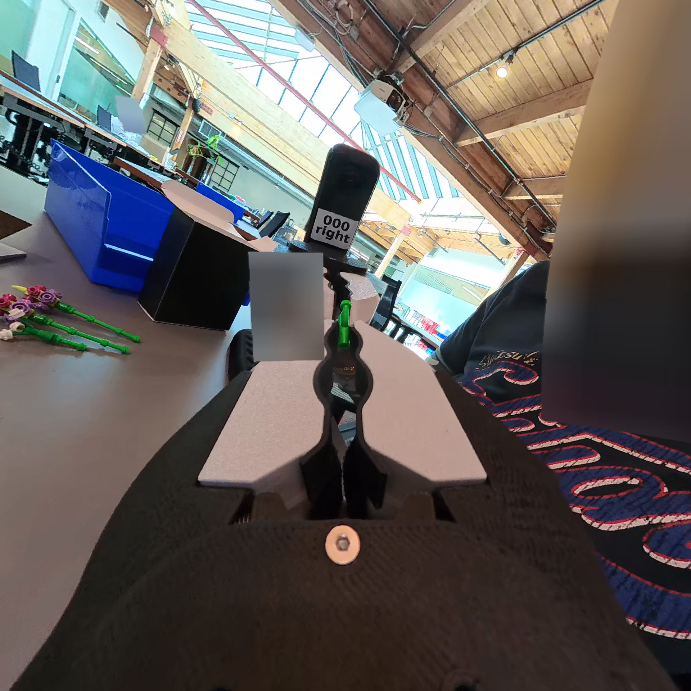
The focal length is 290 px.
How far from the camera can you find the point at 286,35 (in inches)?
180.58

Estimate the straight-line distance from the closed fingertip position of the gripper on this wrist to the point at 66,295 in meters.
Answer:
0.307

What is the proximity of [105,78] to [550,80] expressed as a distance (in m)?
6.802

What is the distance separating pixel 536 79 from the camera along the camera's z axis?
2.925m

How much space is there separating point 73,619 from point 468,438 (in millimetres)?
80

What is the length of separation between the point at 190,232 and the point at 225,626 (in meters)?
0.335

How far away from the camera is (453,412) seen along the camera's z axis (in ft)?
0.261

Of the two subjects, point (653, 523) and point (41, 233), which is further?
point (41, 233)

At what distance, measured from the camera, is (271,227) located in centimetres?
215.3

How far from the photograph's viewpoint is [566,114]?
9.141 ft

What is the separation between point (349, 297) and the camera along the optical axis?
170mm

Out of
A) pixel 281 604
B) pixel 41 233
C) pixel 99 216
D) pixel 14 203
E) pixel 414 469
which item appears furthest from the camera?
pixel 14 203

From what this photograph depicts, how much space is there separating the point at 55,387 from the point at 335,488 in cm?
19.7

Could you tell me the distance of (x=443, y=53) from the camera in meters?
3.223

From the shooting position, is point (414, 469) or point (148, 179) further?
point (148, 179)

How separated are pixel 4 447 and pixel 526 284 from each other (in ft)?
1.525

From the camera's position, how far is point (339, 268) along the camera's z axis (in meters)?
0.239

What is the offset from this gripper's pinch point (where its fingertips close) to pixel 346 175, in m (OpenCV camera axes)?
(0.001, -0.128, 0.090)

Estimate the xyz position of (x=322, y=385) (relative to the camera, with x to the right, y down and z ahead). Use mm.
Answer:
(-8, 14, 97)

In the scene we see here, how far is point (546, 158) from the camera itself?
368.5 centimetres

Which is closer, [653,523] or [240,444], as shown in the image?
[240,444]

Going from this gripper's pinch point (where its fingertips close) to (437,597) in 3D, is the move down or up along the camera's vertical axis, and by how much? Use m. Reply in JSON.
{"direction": "down", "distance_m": 0.048}

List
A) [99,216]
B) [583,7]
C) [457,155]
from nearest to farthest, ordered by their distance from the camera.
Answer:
[99,216]
[583,7]
[457,155]

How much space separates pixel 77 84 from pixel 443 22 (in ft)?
18.944

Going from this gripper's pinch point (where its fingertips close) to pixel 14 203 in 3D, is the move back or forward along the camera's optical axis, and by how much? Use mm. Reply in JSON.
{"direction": "forward", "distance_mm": 275}

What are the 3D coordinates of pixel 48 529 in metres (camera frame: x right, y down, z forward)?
(-0.126, 0.079, 0.123)

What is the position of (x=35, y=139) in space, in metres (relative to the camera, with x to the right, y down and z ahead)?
(-3.144, -2.093, 2.939)
